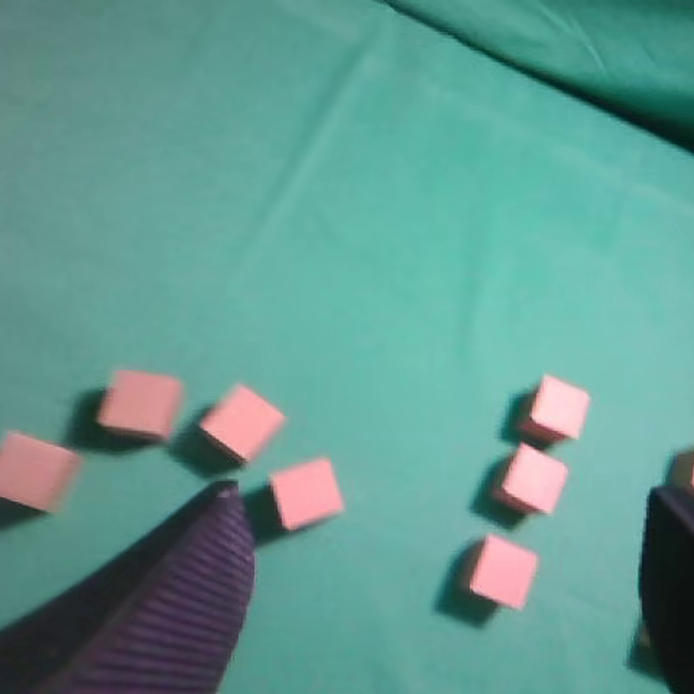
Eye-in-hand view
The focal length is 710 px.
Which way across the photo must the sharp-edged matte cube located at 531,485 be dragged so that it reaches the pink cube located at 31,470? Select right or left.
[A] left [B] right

A

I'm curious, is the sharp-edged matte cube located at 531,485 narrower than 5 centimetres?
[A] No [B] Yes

B

